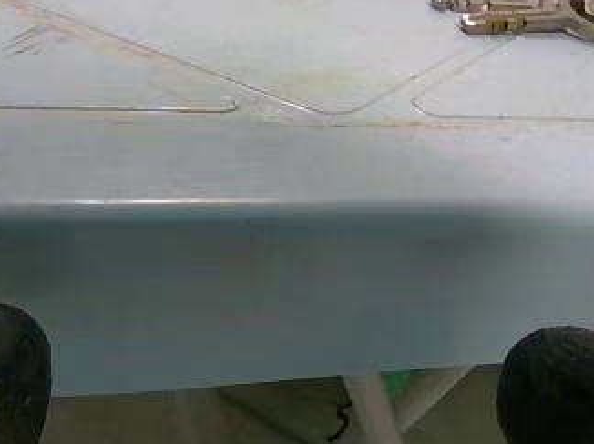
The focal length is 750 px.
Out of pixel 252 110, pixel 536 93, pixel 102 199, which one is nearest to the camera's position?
pixel 102 199

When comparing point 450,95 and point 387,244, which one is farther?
point 450,95

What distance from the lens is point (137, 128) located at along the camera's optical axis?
13.5cm

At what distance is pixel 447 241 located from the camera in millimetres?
134

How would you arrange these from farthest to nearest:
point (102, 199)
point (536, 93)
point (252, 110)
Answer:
point (536, 93) → point (252, 110) → point (102, 199)

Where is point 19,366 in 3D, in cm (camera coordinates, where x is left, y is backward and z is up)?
(3.2, -8.2, -1.7)

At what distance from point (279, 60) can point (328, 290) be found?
0.200 ft

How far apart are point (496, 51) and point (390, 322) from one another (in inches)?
3.46

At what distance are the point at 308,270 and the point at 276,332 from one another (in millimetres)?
14

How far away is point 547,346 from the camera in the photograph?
95 mm

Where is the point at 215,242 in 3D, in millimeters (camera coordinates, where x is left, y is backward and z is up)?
(13, -121, -4)

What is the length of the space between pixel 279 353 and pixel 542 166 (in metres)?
0.06

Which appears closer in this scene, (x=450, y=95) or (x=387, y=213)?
(x=387, y=213)

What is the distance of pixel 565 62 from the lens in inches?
7.72

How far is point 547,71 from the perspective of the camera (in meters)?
0.19

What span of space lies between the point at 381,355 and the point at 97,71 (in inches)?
3.16

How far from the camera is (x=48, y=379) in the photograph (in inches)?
3.74

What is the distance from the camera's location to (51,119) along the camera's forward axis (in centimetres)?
13.3

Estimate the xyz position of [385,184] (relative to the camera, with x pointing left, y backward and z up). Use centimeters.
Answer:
(-1.5, -13.4, 0.6)

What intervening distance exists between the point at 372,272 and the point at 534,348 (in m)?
0.04

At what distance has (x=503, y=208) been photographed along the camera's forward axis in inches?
5.37

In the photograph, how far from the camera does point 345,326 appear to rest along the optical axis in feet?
0.45

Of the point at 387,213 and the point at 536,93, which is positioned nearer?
the point at 387,213
